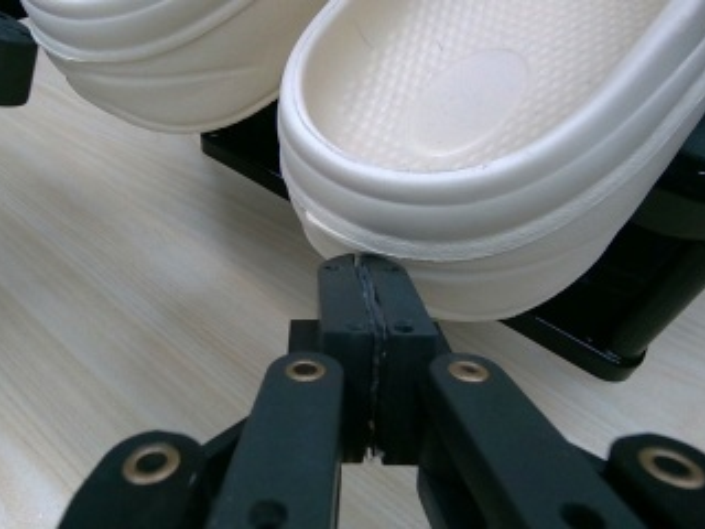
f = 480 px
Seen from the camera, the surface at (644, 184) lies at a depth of 0.11 m.
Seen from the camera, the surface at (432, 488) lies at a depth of 0.07 m.
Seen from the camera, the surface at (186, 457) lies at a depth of 0.06 m.
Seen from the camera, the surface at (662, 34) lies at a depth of 0.10 m.
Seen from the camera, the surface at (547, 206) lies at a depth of 0.10 m.
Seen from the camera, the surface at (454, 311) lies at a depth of 0.13 m.
